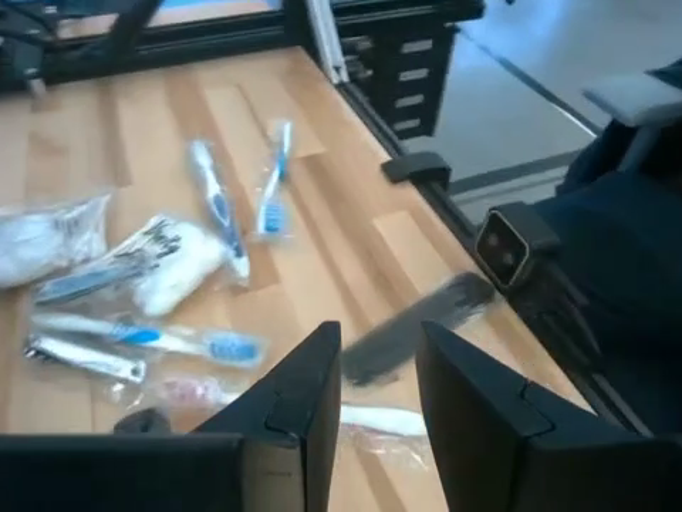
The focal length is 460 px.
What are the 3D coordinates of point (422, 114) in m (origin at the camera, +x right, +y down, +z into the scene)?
(0.132, -0.229, 0.747)

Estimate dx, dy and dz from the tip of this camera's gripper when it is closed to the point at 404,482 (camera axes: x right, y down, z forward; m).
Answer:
(0.023, 0.102, 0.137)

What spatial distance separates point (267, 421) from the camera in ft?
0.196

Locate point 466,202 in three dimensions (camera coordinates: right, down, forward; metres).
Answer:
(0.470, -0.199, 1.722)

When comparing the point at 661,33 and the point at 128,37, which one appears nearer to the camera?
the point at 128,37

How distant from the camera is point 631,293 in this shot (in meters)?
0.574

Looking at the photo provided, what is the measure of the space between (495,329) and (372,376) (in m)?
0.093

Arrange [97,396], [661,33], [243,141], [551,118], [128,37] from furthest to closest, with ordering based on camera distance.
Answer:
[661,33], [551,118], [128,37], [243,141], [97,396]

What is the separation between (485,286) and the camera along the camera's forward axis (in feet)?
1.104

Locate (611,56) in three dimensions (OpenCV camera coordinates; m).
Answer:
(1.532, -1.130, 2.581)

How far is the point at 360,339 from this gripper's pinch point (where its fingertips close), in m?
0.200

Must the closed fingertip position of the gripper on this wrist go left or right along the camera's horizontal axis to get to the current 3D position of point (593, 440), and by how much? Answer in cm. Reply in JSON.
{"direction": "right", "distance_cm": 2.0}

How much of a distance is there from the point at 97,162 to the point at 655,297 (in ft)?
2.121

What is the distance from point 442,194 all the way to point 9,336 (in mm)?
346

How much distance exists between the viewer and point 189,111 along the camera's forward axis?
492mm

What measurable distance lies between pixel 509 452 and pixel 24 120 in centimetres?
56.6

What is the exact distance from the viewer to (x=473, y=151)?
1.947m

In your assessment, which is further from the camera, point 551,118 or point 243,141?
point 551,118

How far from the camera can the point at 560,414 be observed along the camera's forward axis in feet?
0.205

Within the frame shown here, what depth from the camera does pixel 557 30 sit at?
2815 mm

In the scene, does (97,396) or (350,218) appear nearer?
(97,396)

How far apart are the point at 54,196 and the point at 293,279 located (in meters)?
0.229

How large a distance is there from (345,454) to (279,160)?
26.6cm

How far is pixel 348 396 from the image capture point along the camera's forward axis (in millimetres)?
279

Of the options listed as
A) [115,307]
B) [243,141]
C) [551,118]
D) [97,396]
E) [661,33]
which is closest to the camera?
[97,396]

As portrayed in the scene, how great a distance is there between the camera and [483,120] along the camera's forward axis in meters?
2.115

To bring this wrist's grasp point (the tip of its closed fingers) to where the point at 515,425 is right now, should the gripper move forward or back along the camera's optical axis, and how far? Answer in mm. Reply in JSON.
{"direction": "back", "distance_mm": 49}
